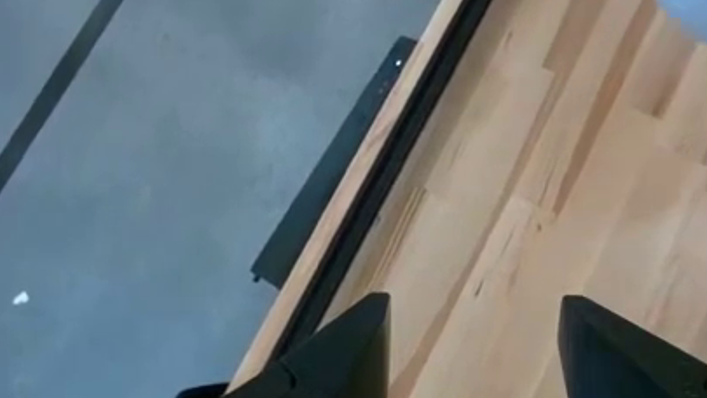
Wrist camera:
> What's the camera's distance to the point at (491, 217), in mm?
473 mm.
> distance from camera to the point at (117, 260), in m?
The depth is 1.556 m.
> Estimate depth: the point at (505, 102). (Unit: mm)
Approximately 497 mm.
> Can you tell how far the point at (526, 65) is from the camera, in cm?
Its depth is about 50.1 cm.
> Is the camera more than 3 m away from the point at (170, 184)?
Nope.
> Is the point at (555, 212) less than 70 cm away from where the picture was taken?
Yep.
